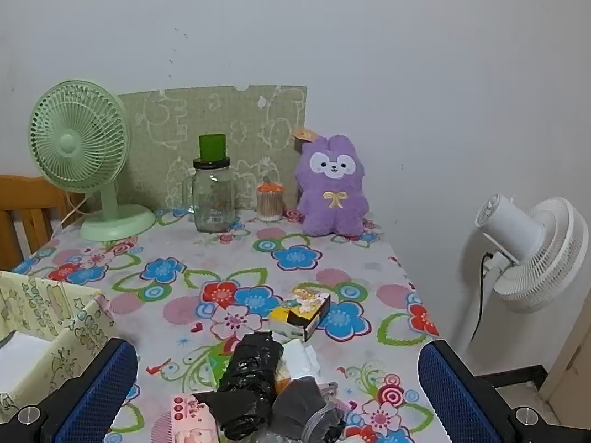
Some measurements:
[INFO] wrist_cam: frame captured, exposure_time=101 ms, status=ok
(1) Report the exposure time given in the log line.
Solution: 101 ms
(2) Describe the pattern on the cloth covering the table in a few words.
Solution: colourful flowers and leaves
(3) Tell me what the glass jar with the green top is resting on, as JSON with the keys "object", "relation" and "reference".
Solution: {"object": "glass jar", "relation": "on", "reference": "table"}
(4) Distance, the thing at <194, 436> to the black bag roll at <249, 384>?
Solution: 7.0 cm
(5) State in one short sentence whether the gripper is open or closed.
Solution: The gripper is open.
